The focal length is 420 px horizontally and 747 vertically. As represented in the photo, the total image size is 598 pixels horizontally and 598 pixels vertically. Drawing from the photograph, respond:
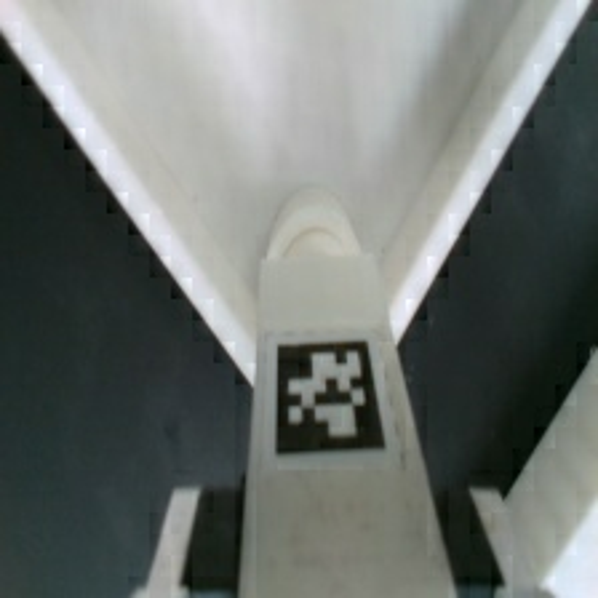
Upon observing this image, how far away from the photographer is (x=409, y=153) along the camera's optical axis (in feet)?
0.501

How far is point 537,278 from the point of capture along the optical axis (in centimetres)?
16.4

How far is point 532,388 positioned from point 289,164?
0.361 feet

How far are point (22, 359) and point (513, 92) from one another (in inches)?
7.06

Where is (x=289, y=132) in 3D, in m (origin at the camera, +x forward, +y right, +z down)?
(0.150, -0.005, -0.033)

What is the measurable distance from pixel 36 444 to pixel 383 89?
15.4 centimetres

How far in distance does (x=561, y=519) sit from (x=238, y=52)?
0.479 feet

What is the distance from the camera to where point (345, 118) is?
0.493 ft

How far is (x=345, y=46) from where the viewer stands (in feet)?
0.481

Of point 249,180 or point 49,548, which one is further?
point 49,548

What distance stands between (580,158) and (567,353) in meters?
0.043

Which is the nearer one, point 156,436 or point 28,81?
point 28,81

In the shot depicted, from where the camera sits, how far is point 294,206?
0.150m

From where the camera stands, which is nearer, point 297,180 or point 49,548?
point 297,180

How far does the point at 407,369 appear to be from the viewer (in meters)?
0.168

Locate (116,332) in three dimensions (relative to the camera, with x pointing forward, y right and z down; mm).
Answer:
(161, -71, 8)

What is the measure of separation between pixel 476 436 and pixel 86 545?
162 mm

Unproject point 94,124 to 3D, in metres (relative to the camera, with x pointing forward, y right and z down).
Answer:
(0.122, -0.060, -0.028)

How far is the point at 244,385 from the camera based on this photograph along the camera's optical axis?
0.166 metres

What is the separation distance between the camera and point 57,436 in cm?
16.6

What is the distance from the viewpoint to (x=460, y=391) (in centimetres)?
17.0
